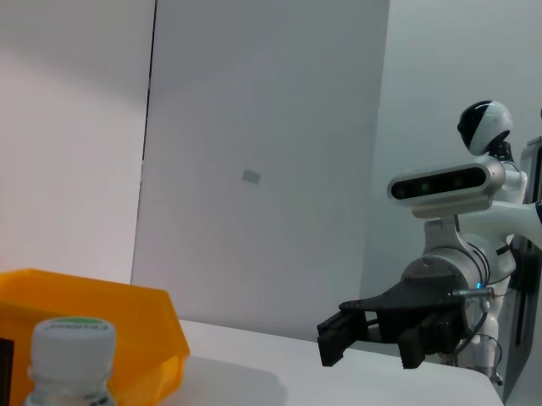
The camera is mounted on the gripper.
In this image, the depth of the trash can @ (146, 325) is roughly 549 millimetres.
In this image, the depth of the bottle cap @ (72, 343) is roughly 198 millimetres.
In this image, the depth of point (309, 260) is roughly 863 millimetres.
